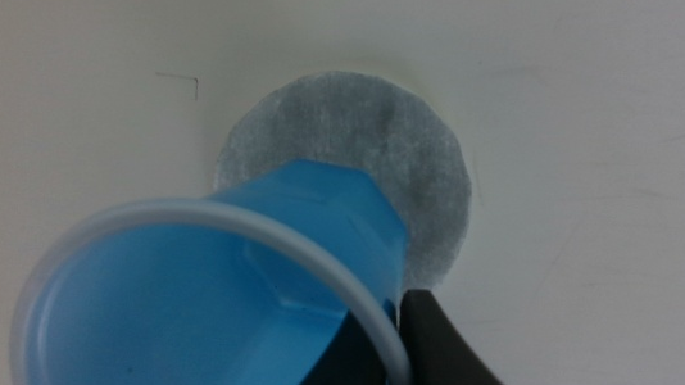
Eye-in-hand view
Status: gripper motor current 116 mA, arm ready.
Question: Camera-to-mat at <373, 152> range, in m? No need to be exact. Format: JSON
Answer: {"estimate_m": 0.20}

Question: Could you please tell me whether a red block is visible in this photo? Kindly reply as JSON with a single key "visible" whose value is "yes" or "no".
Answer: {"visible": "no"}

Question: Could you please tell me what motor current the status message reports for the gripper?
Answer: 116 mA

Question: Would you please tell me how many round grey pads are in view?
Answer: One round grey pad.

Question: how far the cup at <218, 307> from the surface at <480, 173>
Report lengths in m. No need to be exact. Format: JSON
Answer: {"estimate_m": 0.10}

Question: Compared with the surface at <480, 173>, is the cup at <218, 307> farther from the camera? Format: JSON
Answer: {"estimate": false}

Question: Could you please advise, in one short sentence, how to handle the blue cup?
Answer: Please hold it gently but securely, so its thin wall isn't squashed.

